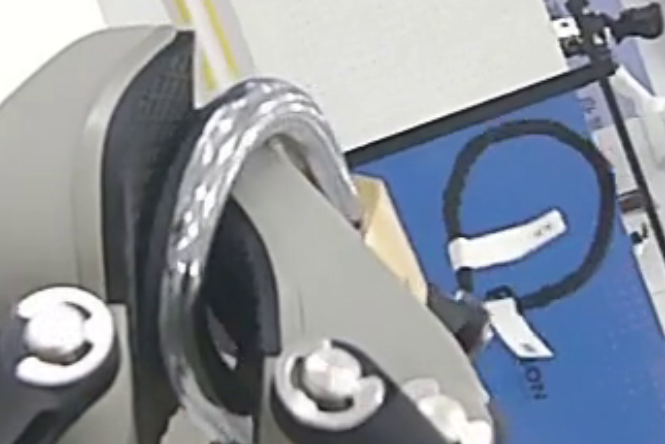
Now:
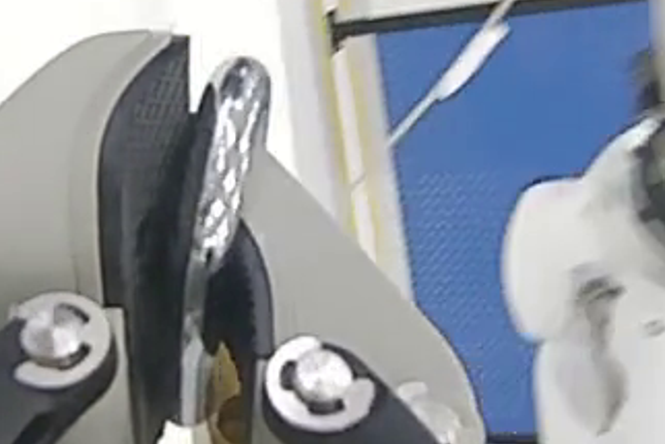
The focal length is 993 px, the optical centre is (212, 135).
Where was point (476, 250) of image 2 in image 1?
hidden
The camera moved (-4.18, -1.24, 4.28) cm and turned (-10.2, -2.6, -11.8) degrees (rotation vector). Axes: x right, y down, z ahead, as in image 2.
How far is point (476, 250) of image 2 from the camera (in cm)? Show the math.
In image 1: hidden, so can't triangulate
Depth by eye ≈ 331.7 cm
